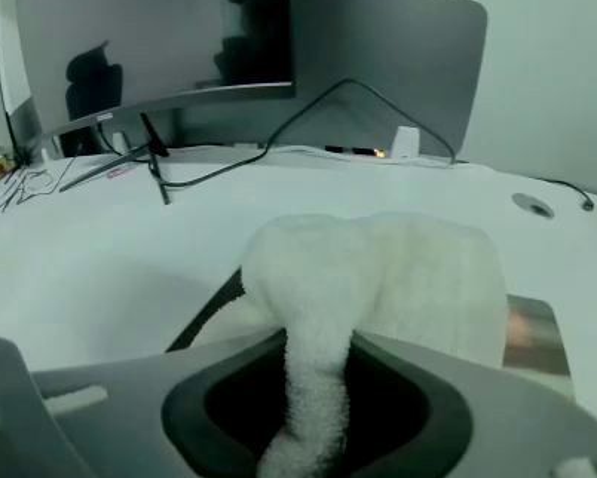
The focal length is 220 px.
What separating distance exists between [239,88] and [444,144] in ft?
0.88

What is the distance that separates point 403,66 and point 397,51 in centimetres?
2.1

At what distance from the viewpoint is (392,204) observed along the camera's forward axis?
220mm

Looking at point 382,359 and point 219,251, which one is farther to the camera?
point 219,251

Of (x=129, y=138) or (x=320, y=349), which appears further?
(x=129, y=138)

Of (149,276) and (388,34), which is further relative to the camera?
(388,34)

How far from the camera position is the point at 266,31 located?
0.520 feet

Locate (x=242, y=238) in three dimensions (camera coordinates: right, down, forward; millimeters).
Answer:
(-49, 0, 197)

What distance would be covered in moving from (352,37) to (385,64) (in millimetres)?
54

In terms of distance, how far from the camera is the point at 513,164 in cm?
31.9

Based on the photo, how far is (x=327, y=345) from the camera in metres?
0.09

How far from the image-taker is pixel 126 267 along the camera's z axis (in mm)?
177

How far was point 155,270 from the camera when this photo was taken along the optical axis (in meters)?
0.17

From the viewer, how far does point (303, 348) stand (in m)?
0.09

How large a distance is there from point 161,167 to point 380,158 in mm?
367

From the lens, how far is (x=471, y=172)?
276 millimetres

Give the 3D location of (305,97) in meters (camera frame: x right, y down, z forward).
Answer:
(0.005, -0.204, 0.286)
